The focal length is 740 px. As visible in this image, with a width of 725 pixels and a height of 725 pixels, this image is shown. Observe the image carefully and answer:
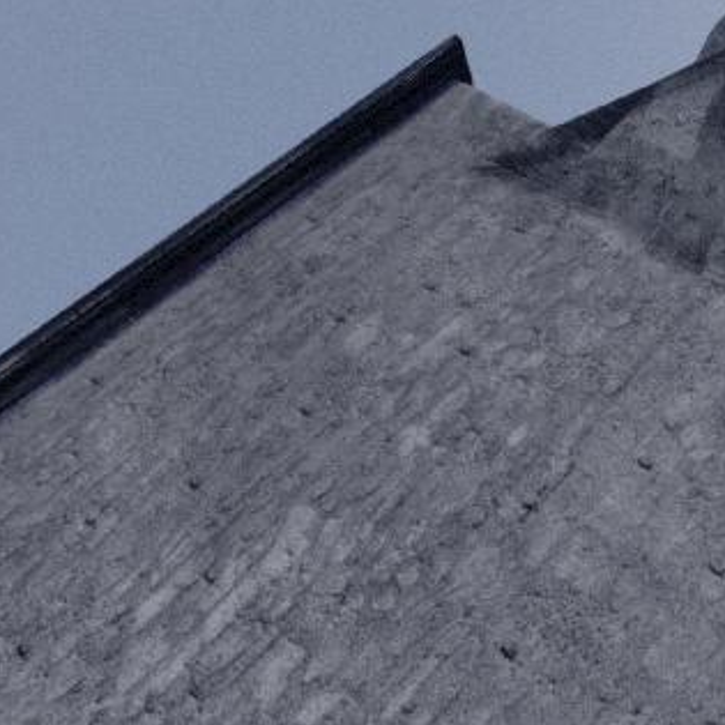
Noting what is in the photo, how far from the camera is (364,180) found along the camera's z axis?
16.6 ft

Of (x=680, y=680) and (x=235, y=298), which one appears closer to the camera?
(x=680, y=680)

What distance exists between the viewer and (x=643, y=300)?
12.3ft

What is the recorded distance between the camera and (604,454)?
3.42 m

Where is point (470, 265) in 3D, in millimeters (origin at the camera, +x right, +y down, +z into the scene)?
(651, -585, 4308)

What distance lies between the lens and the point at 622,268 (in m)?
3.91

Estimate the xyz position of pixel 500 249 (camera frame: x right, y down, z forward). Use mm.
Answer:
(831, -682, 4295)

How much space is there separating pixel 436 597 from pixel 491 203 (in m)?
2.34

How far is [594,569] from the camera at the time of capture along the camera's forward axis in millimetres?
3187

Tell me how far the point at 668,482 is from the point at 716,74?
212 centimetres

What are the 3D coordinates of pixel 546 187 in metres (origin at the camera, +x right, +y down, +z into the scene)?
(1.16, -1.11, 4.43)

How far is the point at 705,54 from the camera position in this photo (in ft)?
12.2

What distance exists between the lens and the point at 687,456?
10.7 ft

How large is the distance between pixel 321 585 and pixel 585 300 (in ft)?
6.29

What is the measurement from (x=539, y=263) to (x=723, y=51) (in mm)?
1534

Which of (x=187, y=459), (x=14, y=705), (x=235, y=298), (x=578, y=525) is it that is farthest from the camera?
(x=235, y=298)

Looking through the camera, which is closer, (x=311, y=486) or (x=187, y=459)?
(x=311, y=486)

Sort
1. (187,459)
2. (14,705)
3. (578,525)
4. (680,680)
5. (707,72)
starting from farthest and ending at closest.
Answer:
(187,459), (14,705), (707,72), (578,525), (680,680)

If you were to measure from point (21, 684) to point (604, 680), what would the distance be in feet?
8.55

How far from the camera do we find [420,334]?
4172 millimetres

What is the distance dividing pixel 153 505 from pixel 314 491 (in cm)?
88

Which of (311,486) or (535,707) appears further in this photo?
(311,486)

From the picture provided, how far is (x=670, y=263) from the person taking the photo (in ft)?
12.5
